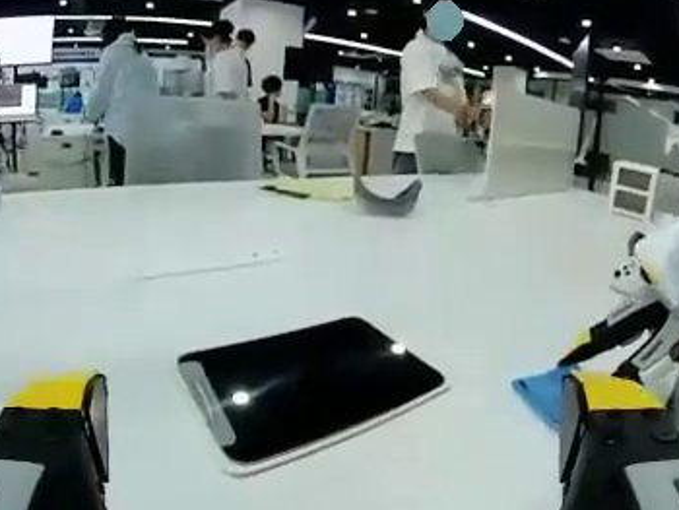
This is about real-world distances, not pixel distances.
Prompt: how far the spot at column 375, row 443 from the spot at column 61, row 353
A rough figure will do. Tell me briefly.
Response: ~33 centimetres

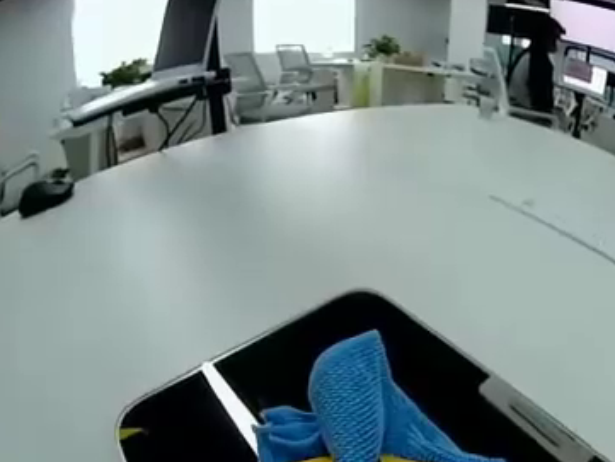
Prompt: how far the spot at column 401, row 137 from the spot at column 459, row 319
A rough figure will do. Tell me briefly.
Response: ~42 centimetres

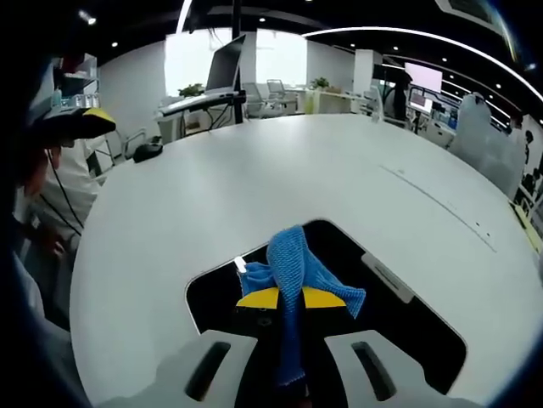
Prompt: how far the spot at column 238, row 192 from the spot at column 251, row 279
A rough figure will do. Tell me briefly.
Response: ~14 centimetres

